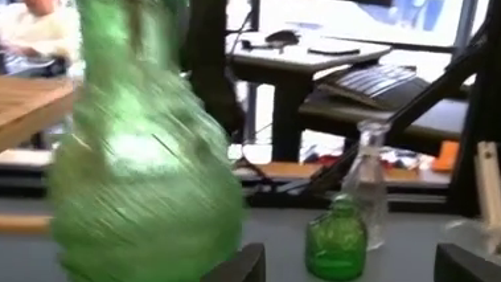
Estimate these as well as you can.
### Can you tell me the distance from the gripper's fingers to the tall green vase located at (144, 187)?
0.081 m

